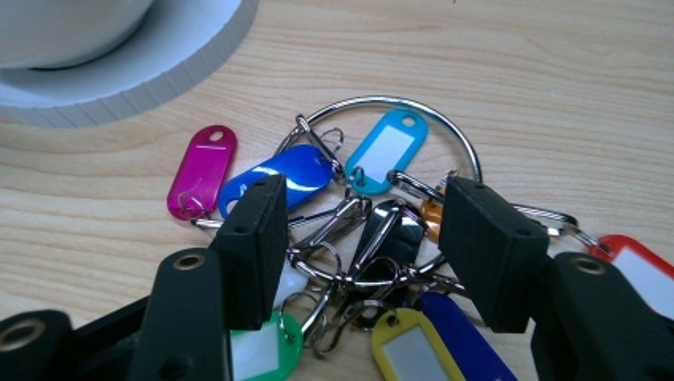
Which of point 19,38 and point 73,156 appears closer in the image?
point 19,38

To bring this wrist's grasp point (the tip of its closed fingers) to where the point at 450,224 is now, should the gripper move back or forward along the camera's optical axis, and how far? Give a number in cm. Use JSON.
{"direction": "back", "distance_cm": 2.0}

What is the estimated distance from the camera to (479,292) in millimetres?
79

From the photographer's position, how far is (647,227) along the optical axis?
0.13 m

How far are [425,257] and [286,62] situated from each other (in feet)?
0.39

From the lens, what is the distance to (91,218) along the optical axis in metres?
0.14

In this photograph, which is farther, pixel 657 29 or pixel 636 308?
pixel 657 29

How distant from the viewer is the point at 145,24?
0.17 metres

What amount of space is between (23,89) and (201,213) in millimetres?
111

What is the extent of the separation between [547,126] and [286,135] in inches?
4.59

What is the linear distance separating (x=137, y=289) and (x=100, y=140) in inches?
3.07

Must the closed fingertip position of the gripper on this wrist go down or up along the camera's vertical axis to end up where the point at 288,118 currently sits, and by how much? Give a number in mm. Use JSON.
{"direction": "up", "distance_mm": 40}

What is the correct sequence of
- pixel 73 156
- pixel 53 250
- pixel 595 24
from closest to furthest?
pixel 53 250 < pixel 73 156 < pixel 595 24

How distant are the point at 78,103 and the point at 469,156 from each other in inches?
6.84

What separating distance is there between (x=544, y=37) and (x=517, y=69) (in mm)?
28

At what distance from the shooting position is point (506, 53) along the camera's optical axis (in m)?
0.17

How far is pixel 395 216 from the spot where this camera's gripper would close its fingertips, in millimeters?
20

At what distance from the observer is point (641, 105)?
0.510 ft

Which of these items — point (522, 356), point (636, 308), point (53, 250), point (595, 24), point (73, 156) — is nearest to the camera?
point (636, 308)

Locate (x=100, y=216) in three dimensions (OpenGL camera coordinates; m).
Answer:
(-0.098, -0.011, -0.144)

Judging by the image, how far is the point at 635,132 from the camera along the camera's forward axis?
0.490 feet

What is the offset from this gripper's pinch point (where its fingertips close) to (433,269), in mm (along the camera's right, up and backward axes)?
(25, -21, -9)

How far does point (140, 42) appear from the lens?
16.9 cm

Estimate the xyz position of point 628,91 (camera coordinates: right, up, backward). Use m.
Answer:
(0.136, 0.046, -0.159)

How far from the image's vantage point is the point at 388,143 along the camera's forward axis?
14.8cm

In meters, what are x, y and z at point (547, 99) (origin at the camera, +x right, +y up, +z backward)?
(0.098, 0.042, -0.159)

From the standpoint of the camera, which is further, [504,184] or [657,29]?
[657,29]
